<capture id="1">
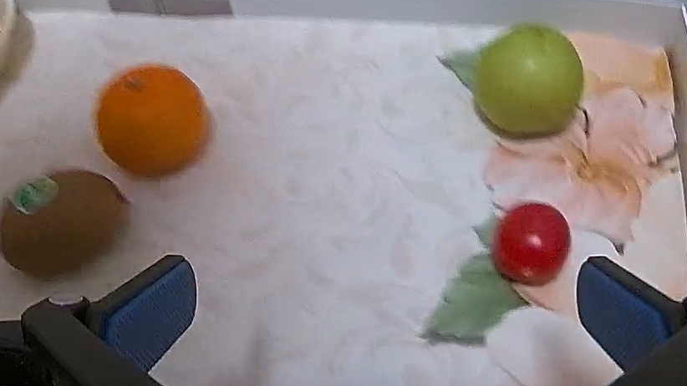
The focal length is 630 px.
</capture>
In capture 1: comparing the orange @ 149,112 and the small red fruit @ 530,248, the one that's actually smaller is the small red fruit.
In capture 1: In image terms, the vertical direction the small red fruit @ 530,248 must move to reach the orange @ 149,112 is up.
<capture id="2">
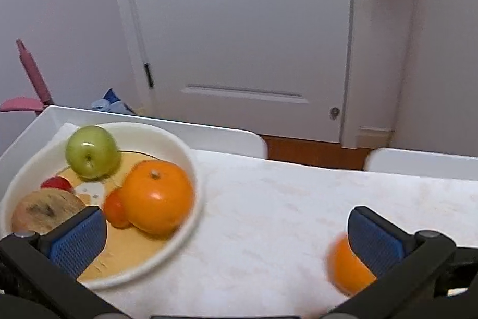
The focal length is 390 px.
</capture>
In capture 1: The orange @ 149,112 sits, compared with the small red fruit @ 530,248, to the left in the photo.
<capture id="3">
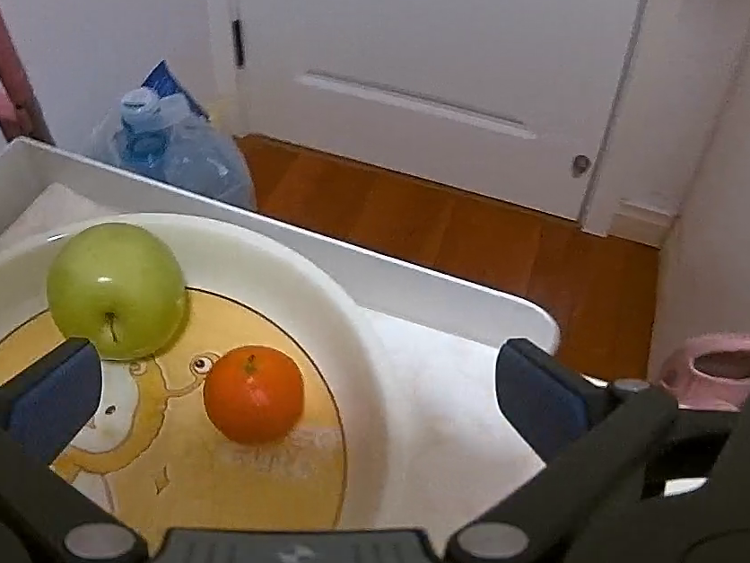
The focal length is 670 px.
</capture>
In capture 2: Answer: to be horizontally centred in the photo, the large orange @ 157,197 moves right.
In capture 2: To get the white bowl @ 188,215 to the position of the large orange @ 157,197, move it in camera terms 21 mm left, 19 mm up and 23 mm back.
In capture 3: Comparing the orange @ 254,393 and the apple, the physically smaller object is the orange.
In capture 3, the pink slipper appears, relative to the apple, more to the right.
